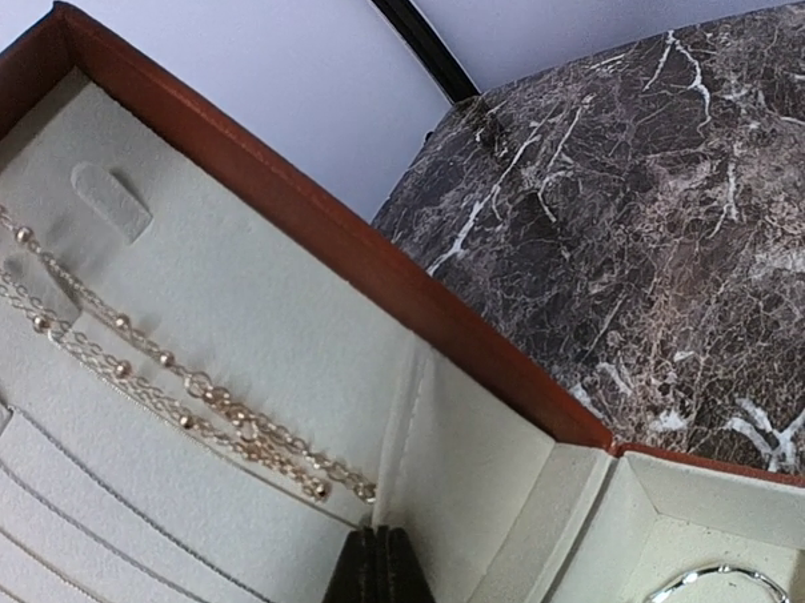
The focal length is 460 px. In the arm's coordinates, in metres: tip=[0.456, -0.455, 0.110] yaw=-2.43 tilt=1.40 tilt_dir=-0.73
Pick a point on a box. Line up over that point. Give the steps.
Box: at (536, 519)
Going straight down, the gripper lands at: (440, 575)
Error right in the image ≈ 0.026 m
Error up in the image ≈ 0.009 m
Image right, in the arm's axes = (cos(yaw), sin(yaw)) = (cos(-2.43), sin(-2.43)) = (-0.757, -0.653)
Image up, in the arm's axes = (-sin(yaw), cos(yaw)) = (0.653, -0.757)
Move = error right * image right + error up * image up = 0.026 * (-0.757, -0.653) + 0.009 * (0.653, -0.757) = (-0.014, -0.024) m
Target = tip + move = (0.456, -0.455) + (-0.014, -0.024) = (0.442, -0.479) m
Distance to move = sqrt((-0.014)^2 + (-0.024)^2) = 0.028 m
Lined up to begin with (within 0.02 m)? 0.028 >= 0.02, so no
